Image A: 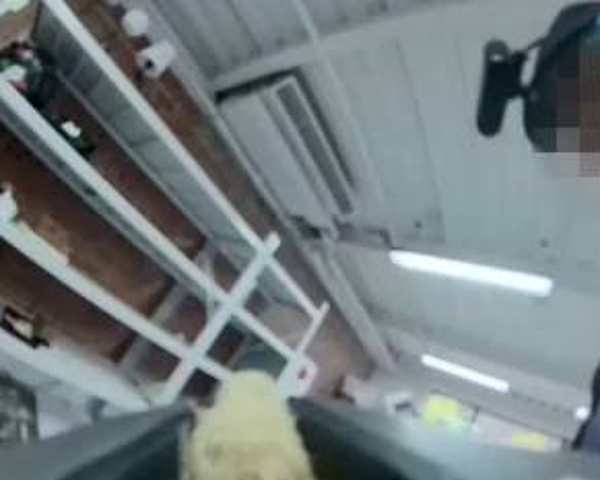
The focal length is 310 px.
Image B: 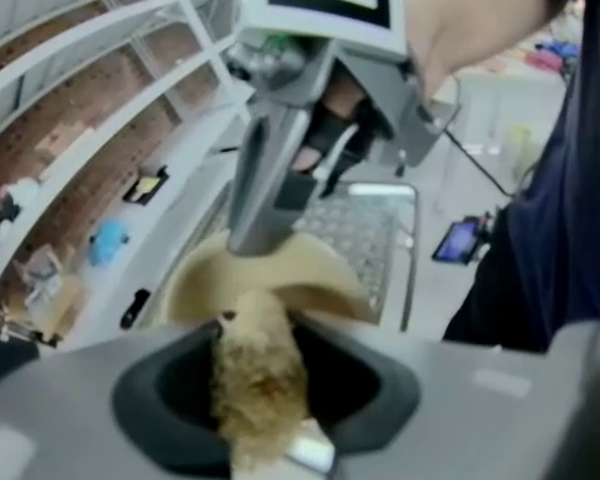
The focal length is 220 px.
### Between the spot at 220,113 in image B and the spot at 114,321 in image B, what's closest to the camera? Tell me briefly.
The spot at 114,321 in image B is nearer the lens.

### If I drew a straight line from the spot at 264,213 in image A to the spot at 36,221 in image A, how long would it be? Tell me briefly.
Just about 188 cm.

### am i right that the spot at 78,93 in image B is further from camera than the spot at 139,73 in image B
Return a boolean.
False

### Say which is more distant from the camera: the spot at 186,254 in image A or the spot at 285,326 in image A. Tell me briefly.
The more distant is the spot at 285,326 in image A.

